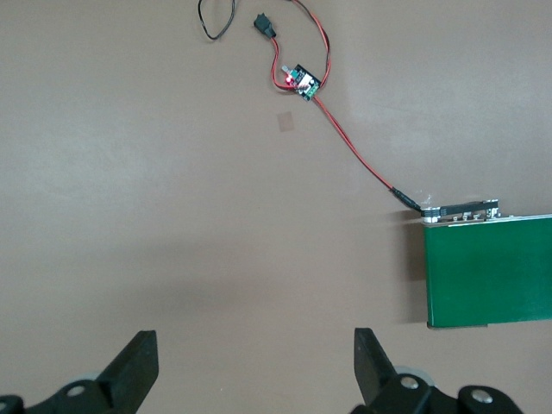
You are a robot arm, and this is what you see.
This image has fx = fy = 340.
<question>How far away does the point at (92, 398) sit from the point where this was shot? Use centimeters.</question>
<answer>9.9 cm from the camera.</answer>
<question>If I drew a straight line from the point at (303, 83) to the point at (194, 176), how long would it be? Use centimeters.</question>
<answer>My estimate is 22.8 cm.</answer>
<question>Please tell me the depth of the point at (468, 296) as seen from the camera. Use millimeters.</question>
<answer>The point at (468, 296) sits about 475 mm away.</answer>
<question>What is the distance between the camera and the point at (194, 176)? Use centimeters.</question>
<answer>The camera is 54.8 cm from the point at (194, 176).</answer>
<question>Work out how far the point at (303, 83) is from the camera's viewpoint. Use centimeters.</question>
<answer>I'd estimate 51.8 cm.</answer>
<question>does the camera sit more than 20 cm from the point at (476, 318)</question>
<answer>yep</answer>
